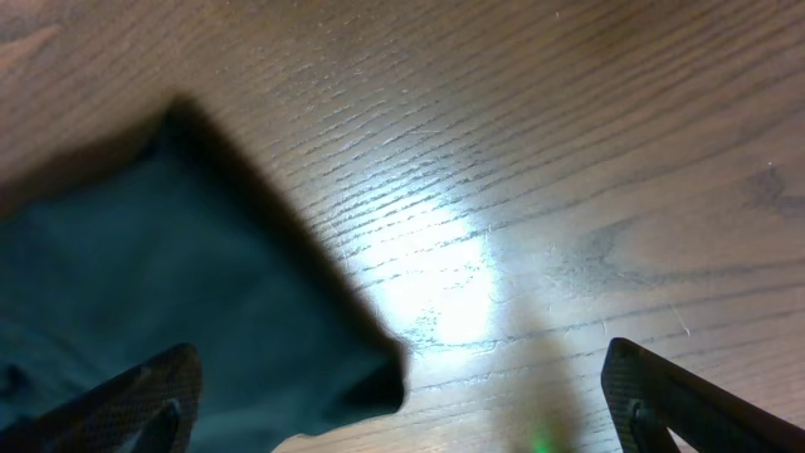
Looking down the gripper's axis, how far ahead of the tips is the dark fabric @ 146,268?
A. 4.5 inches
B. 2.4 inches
A

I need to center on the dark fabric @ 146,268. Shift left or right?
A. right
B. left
B

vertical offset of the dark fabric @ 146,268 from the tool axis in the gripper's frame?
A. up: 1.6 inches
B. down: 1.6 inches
B

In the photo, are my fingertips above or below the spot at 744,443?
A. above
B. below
A

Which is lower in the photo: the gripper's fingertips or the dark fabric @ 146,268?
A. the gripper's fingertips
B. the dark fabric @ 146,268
A

